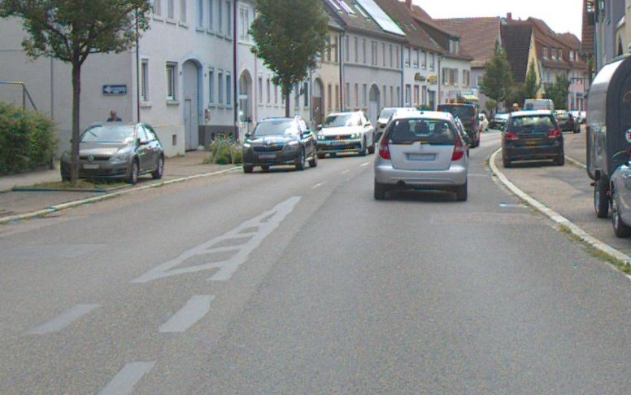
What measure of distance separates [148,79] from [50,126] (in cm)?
1003

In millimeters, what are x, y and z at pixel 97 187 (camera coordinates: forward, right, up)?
(29706, -4852, 228)

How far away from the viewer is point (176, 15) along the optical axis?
48.4m

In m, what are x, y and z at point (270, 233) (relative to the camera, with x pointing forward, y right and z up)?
(16.96, -0.57, -0.43)

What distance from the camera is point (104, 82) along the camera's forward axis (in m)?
42.8

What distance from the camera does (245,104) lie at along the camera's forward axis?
6172cm

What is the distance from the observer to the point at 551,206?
20892 millimetres

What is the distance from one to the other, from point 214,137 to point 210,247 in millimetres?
30881

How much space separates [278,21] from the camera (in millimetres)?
54354

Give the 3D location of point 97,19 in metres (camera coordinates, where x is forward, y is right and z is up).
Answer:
(28.67, -4.72, 3.67)

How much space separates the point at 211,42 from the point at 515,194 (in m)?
30.9

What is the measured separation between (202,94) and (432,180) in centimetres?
2987

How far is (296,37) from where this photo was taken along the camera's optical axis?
53.6m

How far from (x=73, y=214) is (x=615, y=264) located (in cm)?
1135

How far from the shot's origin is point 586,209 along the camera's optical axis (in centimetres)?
1966

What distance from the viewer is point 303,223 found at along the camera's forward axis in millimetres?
18260

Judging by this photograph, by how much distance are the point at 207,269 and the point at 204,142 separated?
39.8 metres

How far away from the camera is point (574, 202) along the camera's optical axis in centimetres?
2137
